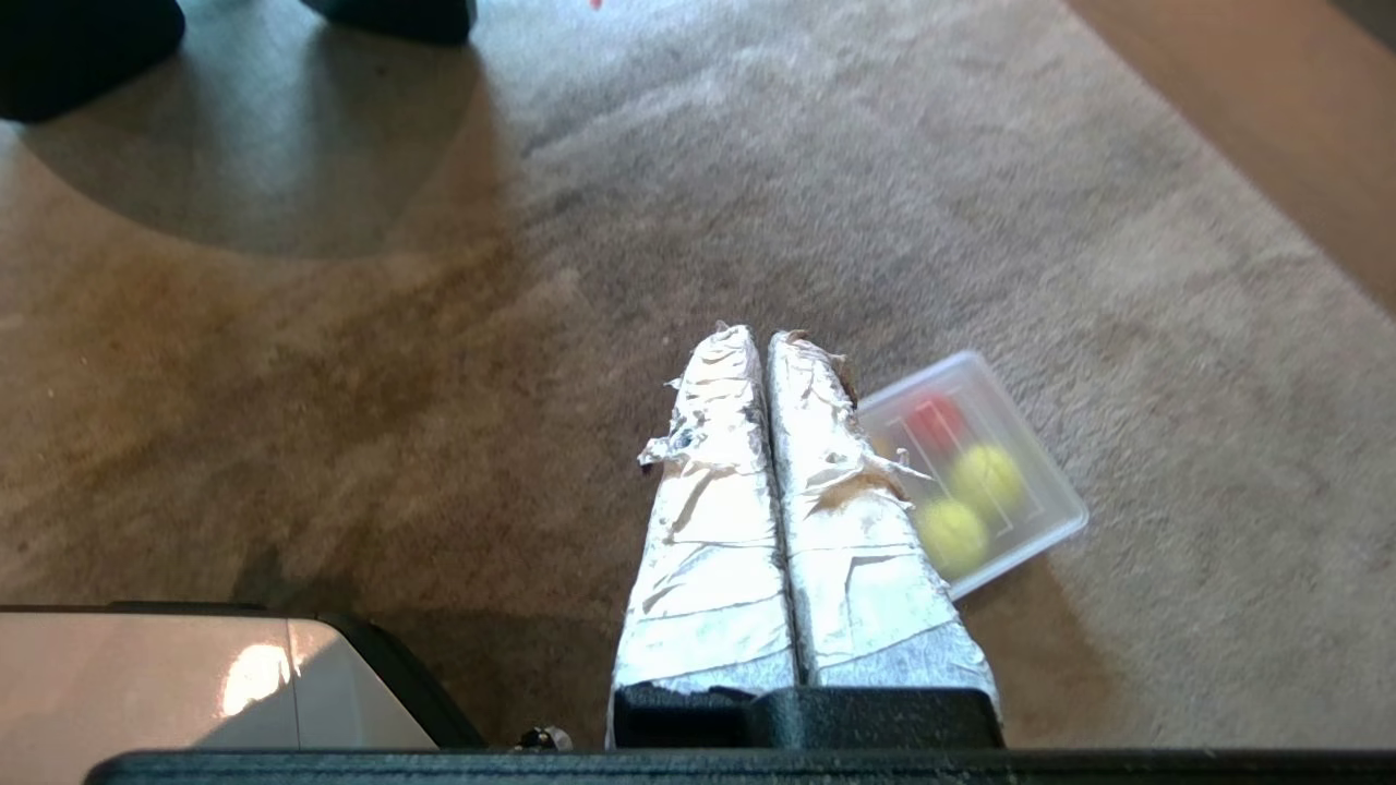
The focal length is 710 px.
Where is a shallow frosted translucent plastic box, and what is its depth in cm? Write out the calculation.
Location: (1000, 508)
Endpoints: (916, 373), (1023, 561)
Apparent span = √((1023 − 916)² + (561 − 373)²) = 216 px
Actual span ≈ 18.4 cm
Depth = focal length × actual span ÷ apparent span = 710 × 18.4 ÷ 216 = 60.5 cm
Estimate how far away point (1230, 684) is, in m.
0.627
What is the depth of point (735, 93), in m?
0.849
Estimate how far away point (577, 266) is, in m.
0.763
